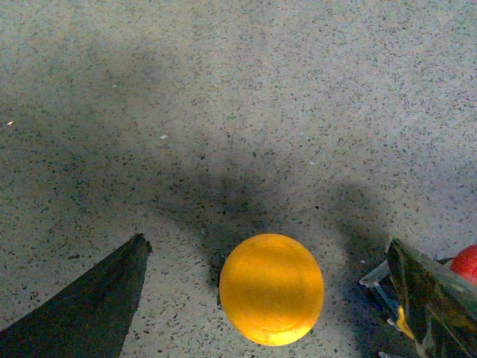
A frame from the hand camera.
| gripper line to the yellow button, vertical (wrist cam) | Down: 15 mm |
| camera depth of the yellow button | 104 mm |
